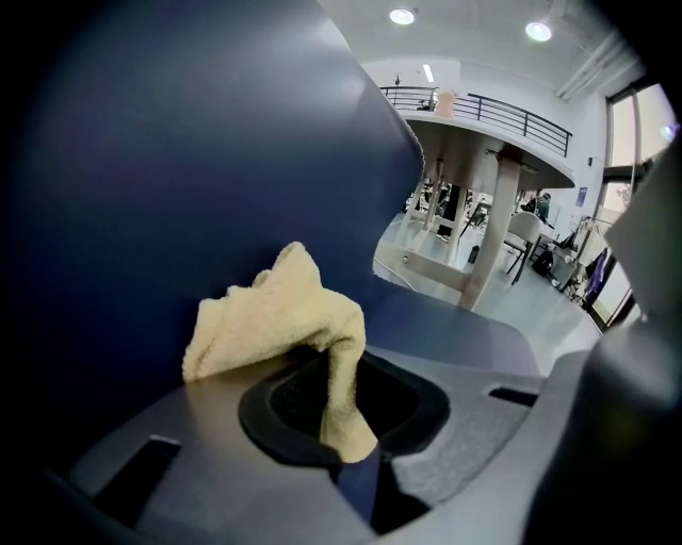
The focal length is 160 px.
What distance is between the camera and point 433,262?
37.2 centimetres

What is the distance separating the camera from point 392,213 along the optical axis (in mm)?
249

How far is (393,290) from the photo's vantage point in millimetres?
281

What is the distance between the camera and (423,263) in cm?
38.6

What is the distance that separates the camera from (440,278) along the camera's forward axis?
371mm

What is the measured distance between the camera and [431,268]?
1.243 feet

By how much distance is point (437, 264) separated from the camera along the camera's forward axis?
0.366 meters

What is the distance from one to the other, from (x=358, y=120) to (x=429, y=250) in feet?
6.610

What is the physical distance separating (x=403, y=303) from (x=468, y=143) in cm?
38.7

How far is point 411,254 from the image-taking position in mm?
397

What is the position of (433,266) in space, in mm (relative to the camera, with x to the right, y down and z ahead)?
(239, -6, 375)

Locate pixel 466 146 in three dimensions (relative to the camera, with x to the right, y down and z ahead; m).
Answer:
(0.302, -0.293, 0.265)

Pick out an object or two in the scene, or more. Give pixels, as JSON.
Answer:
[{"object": "cloth", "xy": [280, 314]}]
